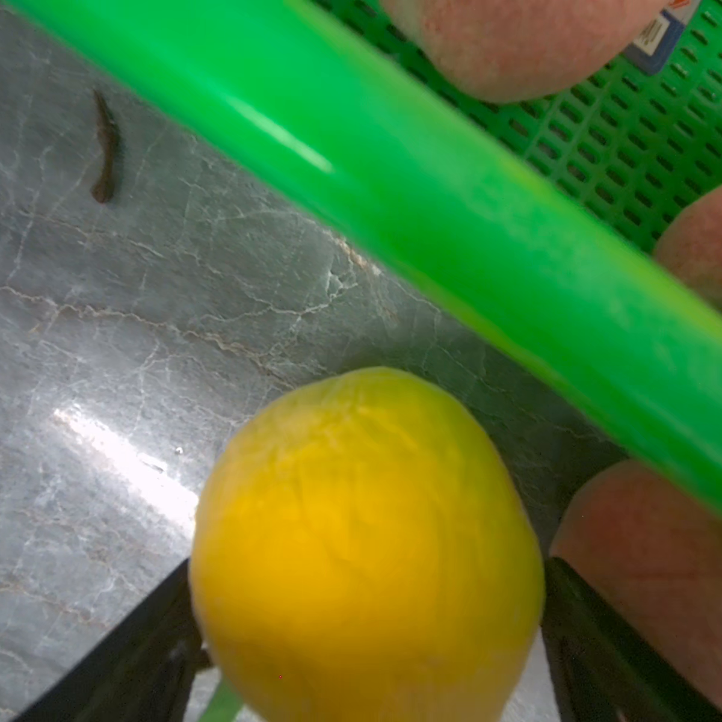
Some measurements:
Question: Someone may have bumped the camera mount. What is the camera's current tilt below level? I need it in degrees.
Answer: 86

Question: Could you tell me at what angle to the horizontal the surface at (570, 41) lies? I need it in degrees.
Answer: 76

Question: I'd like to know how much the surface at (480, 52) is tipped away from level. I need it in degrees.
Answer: 86

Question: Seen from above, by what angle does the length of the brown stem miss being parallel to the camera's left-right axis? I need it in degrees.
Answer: 88

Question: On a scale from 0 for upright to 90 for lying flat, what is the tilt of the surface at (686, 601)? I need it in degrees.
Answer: 29

